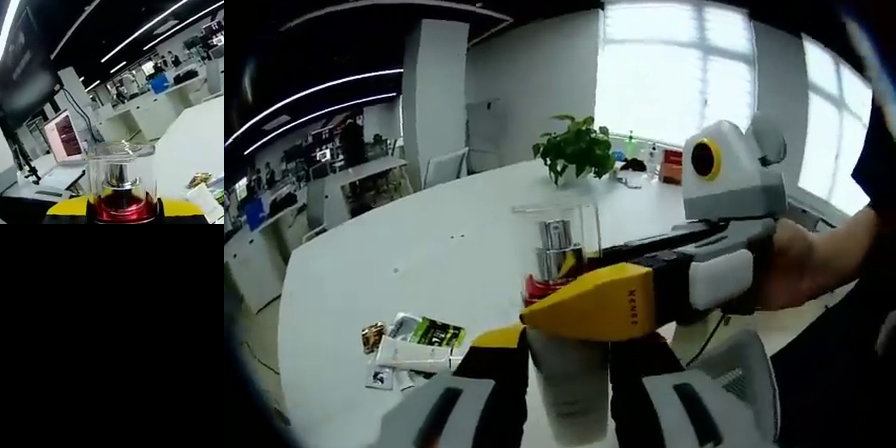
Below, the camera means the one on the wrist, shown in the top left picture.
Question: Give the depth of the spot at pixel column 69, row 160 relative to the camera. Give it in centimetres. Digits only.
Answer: 85.7

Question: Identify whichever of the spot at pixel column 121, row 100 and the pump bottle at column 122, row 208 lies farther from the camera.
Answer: spot at pixel column 121, row 100

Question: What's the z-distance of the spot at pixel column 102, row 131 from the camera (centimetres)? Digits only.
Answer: 396.7

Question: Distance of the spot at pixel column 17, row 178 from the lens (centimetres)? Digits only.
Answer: 15.7

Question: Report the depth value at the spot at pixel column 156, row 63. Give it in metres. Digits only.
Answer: 5.292

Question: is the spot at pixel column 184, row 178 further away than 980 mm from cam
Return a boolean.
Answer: False

